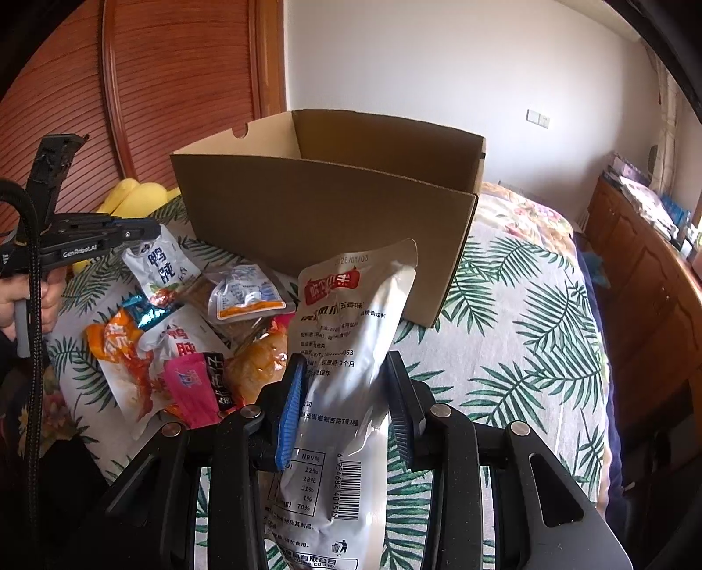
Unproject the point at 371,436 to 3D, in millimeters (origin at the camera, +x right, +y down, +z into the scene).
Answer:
(11, 59, 98)

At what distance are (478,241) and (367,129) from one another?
0.723 feet

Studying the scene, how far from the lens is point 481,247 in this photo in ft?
1.004

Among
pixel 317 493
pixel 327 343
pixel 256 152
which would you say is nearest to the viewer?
pixel 317 493

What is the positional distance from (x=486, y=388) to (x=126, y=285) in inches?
15.49

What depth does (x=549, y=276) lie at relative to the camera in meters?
0.269

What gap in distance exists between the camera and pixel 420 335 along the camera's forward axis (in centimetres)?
21.4

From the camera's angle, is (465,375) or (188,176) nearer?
(465,375)

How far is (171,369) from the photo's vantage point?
14.7 cm

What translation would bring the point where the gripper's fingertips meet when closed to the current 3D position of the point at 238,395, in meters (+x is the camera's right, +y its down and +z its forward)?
(-0.067, 0.028, 0.020)

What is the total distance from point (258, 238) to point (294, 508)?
0.738 feet

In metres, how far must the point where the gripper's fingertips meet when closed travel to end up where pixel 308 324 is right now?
0.027

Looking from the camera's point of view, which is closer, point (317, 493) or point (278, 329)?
point (317, 493)

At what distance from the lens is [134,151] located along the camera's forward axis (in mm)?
602

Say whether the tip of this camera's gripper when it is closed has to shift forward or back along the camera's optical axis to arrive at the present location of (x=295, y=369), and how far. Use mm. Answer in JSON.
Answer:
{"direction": "back", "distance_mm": 24}

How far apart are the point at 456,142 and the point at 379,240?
231 millimetres

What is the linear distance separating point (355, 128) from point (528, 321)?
1.116 feet

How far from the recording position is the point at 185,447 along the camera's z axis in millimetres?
60

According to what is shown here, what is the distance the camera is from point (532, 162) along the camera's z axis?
1404 millimetres

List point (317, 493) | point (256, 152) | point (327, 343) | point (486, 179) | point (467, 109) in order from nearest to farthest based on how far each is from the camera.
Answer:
point (317, 493) < point (327, 343) < point (256, 152) < point (467, 109) < point (486, 179)

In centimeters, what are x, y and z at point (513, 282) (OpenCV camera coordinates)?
(19.0, -1.0, 26.1)

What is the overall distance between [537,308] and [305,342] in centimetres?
24.7

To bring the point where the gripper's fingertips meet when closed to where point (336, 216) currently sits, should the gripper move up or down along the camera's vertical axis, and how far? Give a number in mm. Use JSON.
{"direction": "up", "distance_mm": 88}

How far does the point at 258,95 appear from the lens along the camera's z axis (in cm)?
98.1

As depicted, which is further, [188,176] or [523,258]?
[523,258]

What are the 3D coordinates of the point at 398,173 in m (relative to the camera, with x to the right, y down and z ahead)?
(0.080, -0.172, 0.364)

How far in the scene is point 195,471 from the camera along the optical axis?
0.199 ft
